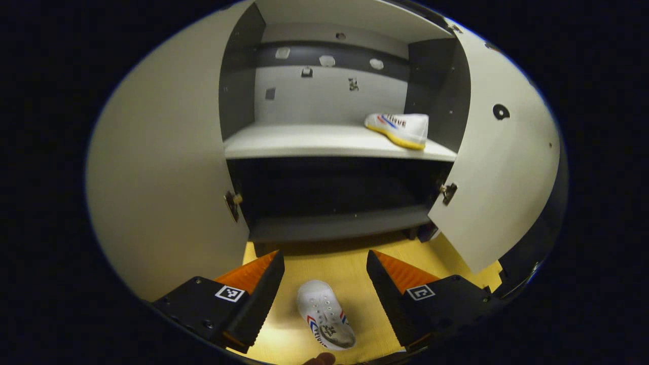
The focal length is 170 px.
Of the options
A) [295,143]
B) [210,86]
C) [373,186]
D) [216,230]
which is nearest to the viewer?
[210,86]

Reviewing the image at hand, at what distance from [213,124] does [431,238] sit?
0.616m

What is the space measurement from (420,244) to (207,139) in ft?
1.916

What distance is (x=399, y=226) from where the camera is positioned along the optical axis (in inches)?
12.95

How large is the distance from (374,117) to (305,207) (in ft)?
0.957

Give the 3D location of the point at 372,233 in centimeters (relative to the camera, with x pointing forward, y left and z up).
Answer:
(31.6, -10.2, -11.8)

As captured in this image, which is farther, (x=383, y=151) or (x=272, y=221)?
(x=272, y=221)

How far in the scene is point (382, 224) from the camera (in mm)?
334

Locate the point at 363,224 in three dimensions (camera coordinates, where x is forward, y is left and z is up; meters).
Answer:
(0.335, -0.084, -0.098)

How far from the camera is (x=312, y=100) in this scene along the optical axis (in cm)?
43.0

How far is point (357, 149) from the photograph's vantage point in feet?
0.744

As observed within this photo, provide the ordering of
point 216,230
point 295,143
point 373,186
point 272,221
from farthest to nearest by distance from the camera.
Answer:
point 373,186 → point 272,221 → point 295,143 → point 216,230

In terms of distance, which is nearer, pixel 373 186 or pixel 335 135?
pixel 335 135

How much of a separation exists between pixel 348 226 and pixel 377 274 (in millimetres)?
221

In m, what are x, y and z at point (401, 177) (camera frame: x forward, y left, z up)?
(0.508, -0.264, 0.029)

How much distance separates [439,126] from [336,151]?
298 millimetres

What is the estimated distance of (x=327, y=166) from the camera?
0.561m

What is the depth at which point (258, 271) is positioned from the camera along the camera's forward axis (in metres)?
0.097

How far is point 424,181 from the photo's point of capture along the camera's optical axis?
15.43 inches

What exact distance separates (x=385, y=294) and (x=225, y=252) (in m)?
0.213

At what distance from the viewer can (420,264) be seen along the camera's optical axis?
0.345 m

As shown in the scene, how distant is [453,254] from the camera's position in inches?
14.34
